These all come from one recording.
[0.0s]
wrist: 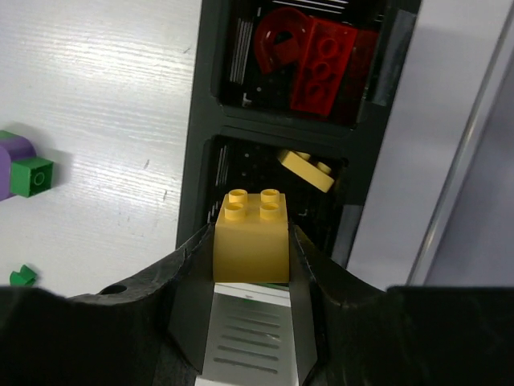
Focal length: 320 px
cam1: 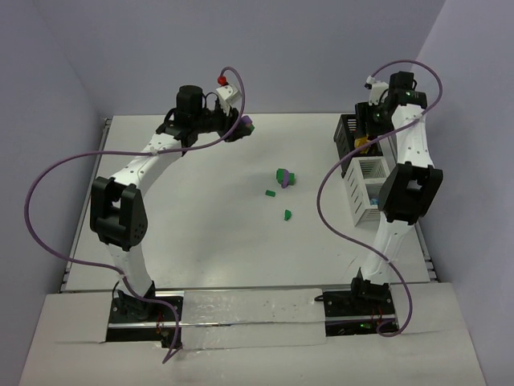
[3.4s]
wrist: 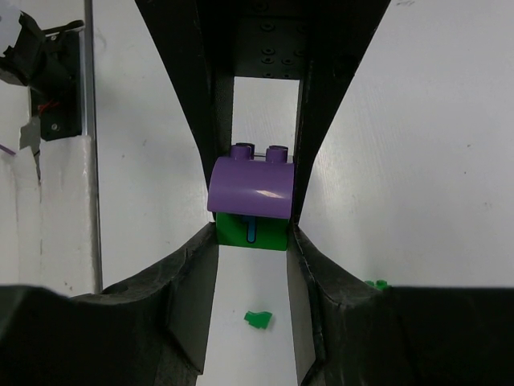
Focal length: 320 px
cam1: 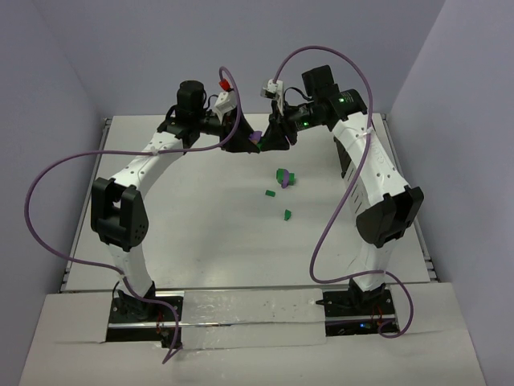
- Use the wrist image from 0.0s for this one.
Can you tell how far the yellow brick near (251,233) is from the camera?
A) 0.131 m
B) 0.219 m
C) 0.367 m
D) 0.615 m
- A
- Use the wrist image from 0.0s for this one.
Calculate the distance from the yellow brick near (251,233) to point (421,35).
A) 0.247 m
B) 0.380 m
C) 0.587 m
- A
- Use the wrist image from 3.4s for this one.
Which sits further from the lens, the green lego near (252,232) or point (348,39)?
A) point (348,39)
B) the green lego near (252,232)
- B
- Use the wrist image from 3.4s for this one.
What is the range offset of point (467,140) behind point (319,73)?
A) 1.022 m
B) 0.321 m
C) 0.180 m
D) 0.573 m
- B
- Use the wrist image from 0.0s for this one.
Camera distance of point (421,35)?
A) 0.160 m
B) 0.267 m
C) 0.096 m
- B
